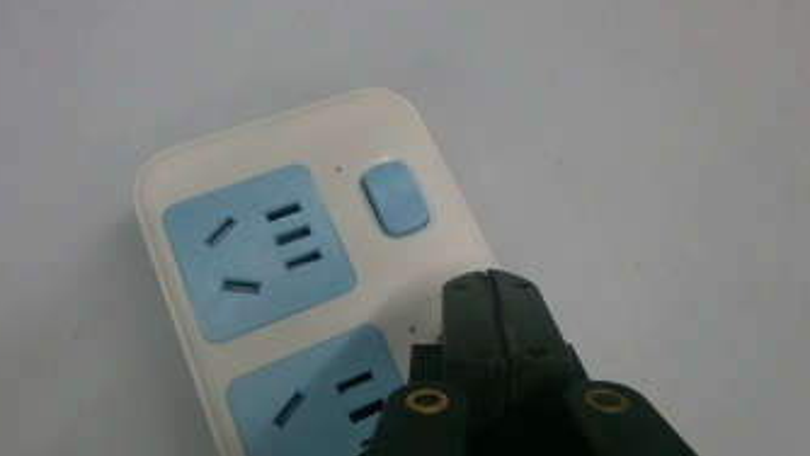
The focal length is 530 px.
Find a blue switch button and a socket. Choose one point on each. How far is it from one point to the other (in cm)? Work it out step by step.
Blue switch button: at (394, 197), depth: about 12.5 cm
Socket: at (258, 248), depth: about 11.8 cm
Gap in the image plane: about 3.2 cm
Depth gap = 12.5 - 11.8 = 0.7 cm
Total distance = sqrt(gap in the image plane^2 + depth gap^2) = sqrt(3.2^2 + 0.7^2) = 3.3 cm
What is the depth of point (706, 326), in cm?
15.9
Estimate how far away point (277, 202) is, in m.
0.122
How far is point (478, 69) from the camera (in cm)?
17.4
